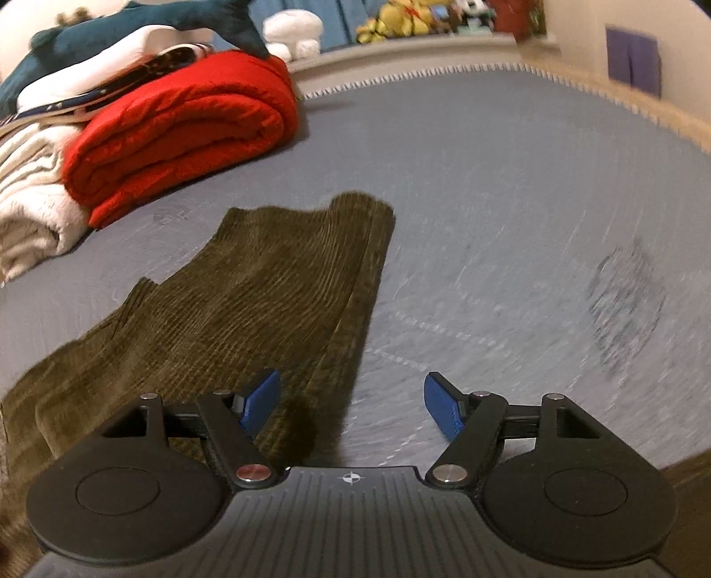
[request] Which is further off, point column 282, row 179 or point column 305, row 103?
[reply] point column 305, row 103
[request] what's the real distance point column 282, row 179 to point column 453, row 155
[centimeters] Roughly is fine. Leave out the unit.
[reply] 25
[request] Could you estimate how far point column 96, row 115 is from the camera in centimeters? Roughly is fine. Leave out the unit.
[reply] 53
